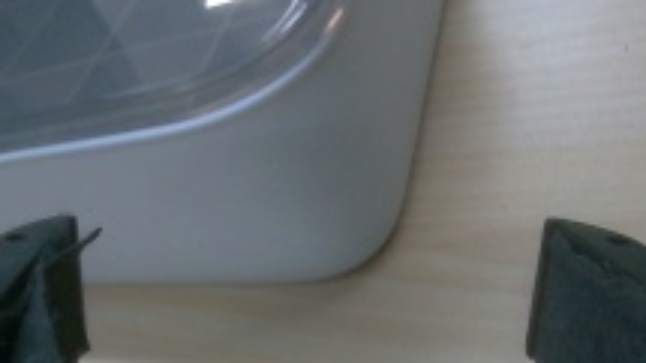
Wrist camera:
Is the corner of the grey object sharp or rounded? The corner of the grey object is rounded.
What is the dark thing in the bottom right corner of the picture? A gripper finger.
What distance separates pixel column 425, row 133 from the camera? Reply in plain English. It's 24.6 centimeters away.
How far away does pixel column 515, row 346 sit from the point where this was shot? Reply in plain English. Somewhere near 18.2 centimeters.
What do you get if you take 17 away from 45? Taking 17 away from 45 leaves 28.
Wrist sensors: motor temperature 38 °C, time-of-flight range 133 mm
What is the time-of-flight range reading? The time-of-flight range reads 133 mm.
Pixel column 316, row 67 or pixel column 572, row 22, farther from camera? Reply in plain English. The more distant is pixel column 572, row 22.
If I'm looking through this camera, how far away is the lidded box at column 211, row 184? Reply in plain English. Maybe 18.5 centimeters.
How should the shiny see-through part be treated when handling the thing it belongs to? Handle it gently and avoid scraping or pressing hard on the clear part, since it could get scratched.
